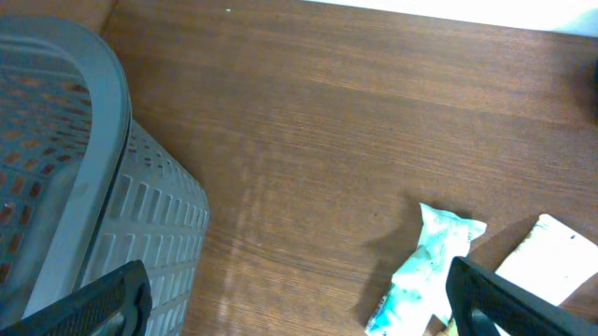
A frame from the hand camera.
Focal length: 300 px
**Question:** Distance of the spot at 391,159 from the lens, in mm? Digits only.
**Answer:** 426

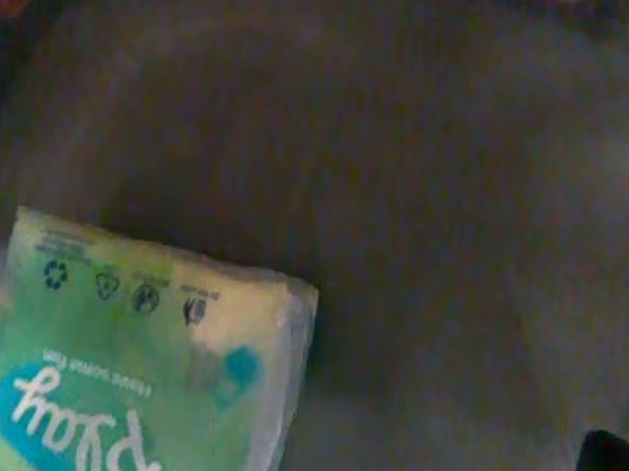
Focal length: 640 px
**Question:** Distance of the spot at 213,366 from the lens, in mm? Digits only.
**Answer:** 108

